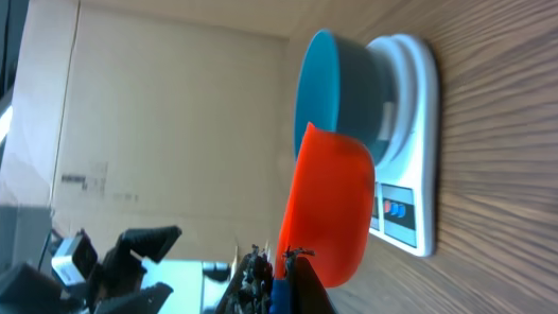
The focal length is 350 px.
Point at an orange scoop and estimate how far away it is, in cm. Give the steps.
Pixel: (326, 222)
Opposite edges: (289, 199), (369, 218)
Apparent span = √((369 - 289)² + (218 - 199)²) = 82 px
Real span ≈ 3.1 cm
Depth = focal length × real span / apparent span = 350 × 3.1 / 82 = 13.2 cm
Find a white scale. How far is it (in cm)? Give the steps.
Pixel: (403, 211)
Opposite edges: (402, 34), (405, 249)
Apparent span = √((405 - 402)² + (249 - 34)²) = 215 px
Real span ≈ 22.1 cm
Depth = focal length × real span / apparent span = 350 × 22.1 / 215 = 36.0 cm
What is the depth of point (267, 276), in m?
0.078
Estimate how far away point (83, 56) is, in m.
1.043
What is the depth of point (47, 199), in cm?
106.6
